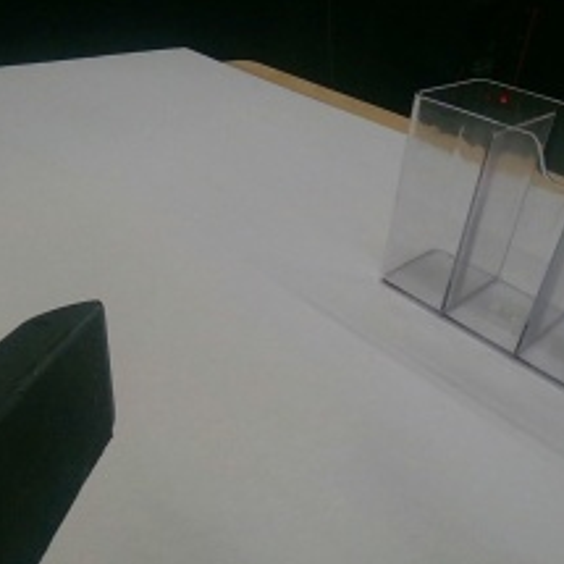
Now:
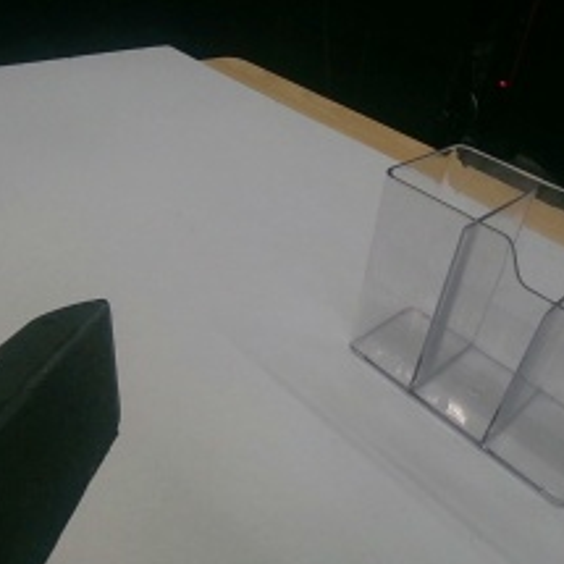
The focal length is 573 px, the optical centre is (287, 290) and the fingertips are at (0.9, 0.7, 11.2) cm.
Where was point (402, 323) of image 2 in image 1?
[429, 262]
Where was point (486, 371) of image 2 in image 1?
[513, 298]
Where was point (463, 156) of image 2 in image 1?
[482, 88]
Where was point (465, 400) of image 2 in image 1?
[495, 321]
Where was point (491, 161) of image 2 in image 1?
[511, 90]
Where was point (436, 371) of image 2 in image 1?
[465, 297]
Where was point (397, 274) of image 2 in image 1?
[420, 220]
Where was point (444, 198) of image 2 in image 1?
[471, 113]
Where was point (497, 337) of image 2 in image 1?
[519, 272]
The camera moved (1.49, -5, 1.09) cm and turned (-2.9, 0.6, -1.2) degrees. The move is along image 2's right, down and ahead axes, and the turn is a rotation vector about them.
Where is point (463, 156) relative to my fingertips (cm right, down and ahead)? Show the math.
Same point in image 1: (482, 88)
Lens distortion: small
With the camera's turn undone = (482, 88) rotated by (2.9, -0.6, 1.2) degrees = (484, 60)
Shift in y = 60 − 156 = -96 px
Pixels from centre = 60 − 290 = -230 px
Depth = (focal length × move down − pixels from centre × move ahead) ÷ shift = (573 × (-5) − (-230) × 1.09) ÷ (-96) = (-2865 − (-250.7)) ÷ (-96) = -2614.3 ÷ (-96) = 27.2 cm
Right of the camera = (x − centre x) × depth ÷ focal length = (463 − 287) × 27.2 ÷ 573 = 8.4 cm
Down from the camera = (y − centre y) × depth ÷ focal length = (156 − 290) × 27.2 ÷ 573 = -6.4 cm
Offset = (right, down, depth) − fingertips = (8.4, -6.4, 27.2) − (0.9, 0.7, 11.2) = (7.5, -7.1, 16.0) cm
Between the fingers? no
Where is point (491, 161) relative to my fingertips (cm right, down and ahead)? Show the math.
Same point in image 1: (511, 90)
Lens distortion: small
With the camera's turn undone = (511, 90) rotated by (2.9, -0.6, 1.2) degrees = (513, 63)
Shift in y = 63 − 161 = -98 px
Pixels from centre = 63 − 290 = -227 px
Depth = (focal length × move down − pixels from centre × move ahead) ÷ shift = (573 × (-5) − (-227) × 1.09) ÷ (-98) = (-2865 − (-247.43)) ÷ (-98) = -2617.57 ÷ (-98) = 26.7 cm
Right of the camera = (x − centre x) × depth ÷ focal length = (491 − 287) × 26.7 ÷ 573 = 9.5 cm
Down from the camera = (y − centre y) × depth ÷ focal length = (161 − 290) × 26.7 ÷ 573 = -6.0 cm
Offset = (right, down, depth) − fingertips = (9.5, -6.0, 26.7) − (0.9, 0.7, 11.2) = (8.6, -6.7, 15.5) cm
Between the fingers? no
